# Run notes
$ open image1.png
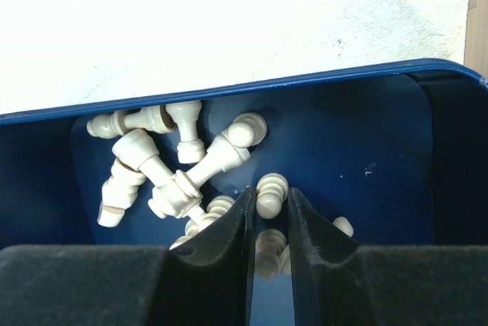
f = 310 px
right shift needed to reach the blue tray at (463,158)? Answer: Yes.
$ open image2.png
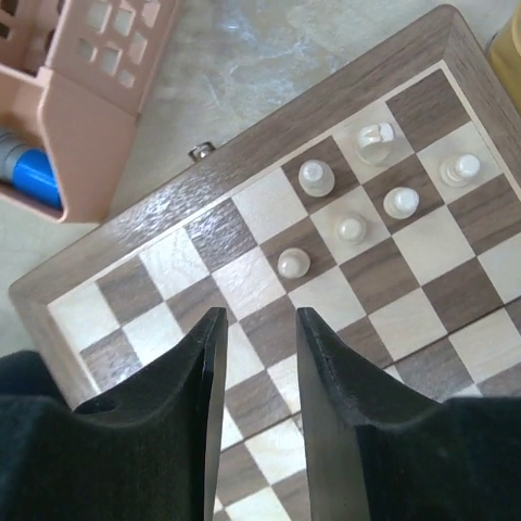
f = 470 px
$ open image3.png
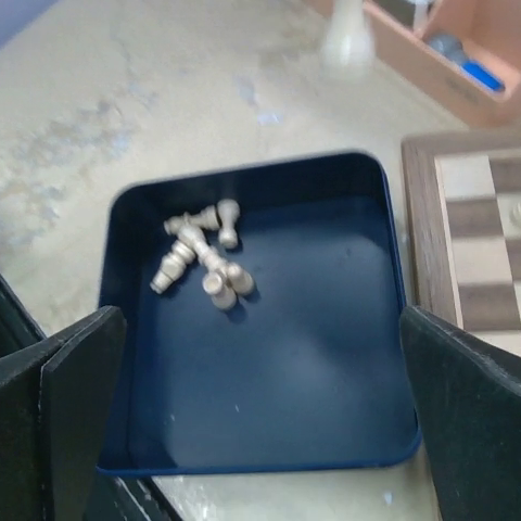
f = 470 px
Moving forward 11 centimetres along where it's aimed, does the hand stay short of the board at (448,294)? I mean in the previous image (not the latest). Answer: No.
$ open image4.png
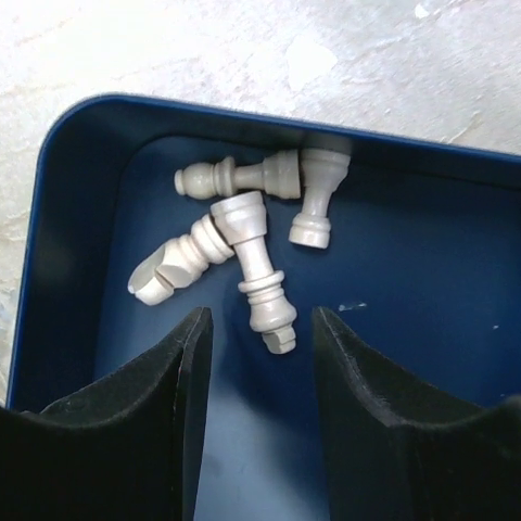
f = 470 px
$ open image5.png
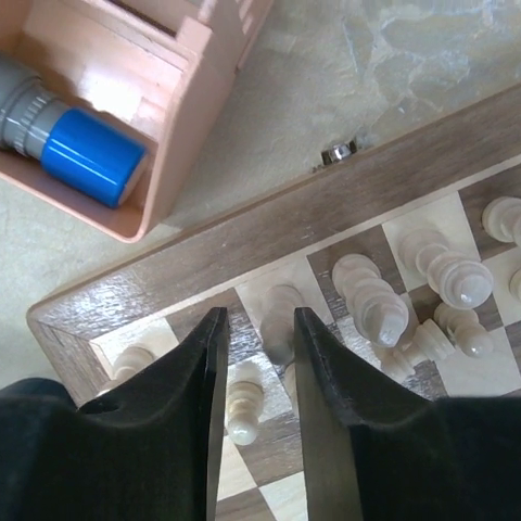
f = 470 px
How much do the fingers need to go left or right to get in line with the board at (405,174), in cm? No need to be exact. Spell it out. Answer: Right: five centimetres.
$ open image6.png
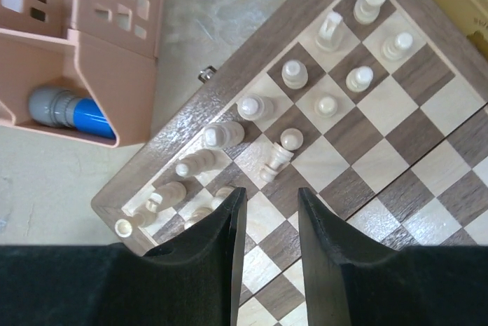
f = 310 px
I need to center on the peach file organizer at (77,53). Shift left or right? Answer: Left.
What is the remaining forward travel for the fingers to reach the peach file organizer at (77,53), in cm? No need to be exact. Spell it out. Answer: Six centimetres.
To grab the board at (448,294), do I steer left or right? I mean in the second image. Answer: Right.
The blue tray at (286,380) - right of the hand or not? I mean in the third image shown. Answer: Yes.
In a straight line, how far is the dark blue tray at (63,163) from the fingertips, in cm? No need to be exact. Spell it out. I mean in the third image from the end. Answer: Seven centimetres.
